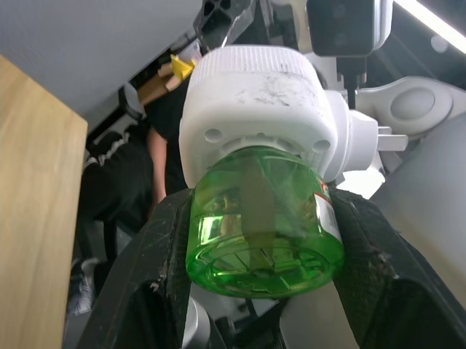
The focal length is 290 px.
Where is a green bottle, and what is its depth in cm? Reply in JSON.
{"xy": [264, 240], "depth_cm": 6.6}
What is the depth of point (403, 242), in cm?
6.6
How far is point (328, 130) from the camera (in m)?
0.091
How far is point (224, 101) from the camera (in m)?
0.085
